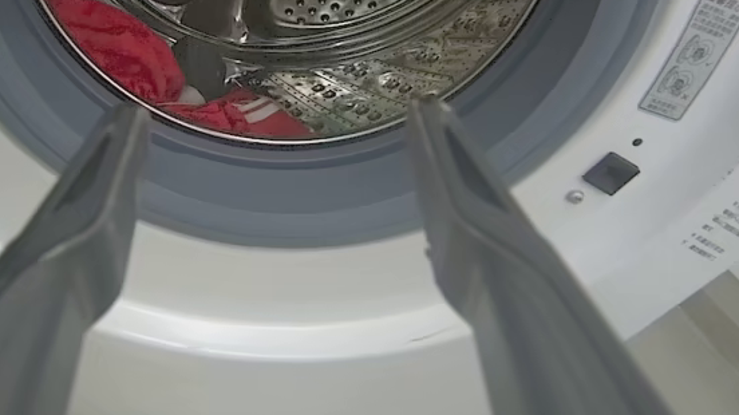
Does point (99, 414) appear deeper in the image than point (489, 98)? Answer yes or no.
yes
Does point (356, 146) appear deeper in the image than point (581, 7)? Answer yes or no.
yes
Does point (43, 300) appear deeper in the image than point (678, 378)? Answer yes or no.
no
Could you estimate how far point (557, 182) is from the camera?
388 mm
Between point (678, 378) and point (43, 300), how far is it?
1450 mm
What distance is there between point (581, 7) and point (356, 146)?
165 mm
